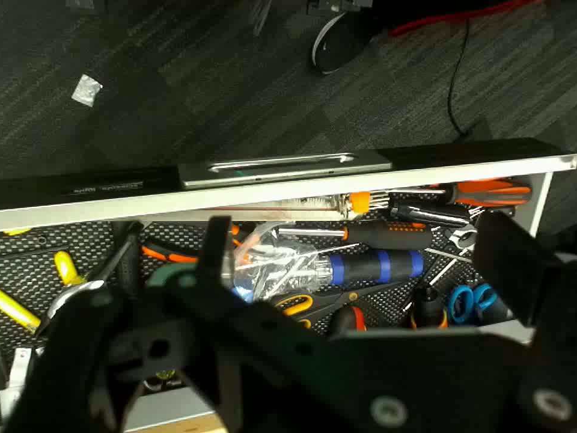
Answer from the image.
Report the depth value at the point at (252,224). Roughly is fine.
~497 mm
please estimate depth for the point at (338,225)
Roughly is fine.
~537 mm
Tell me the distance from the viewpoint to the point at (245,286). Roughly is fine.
~512 mm
